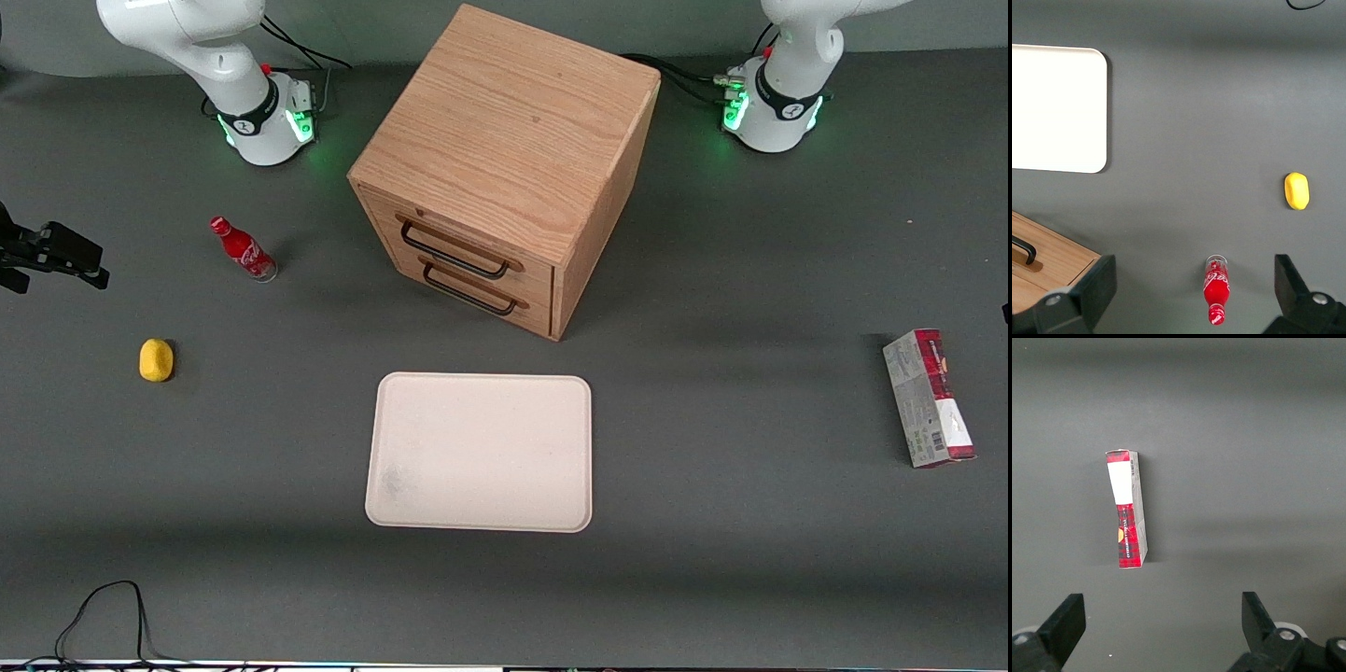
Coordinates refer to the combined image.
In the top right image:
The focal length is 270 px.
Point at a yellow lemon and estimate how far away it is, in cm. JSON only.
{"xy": [1296, 189], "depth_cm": 56.2}
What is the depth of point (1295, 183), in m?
0.562
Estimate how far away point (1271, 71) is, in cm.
56.6
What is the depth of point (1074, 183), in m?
0.603
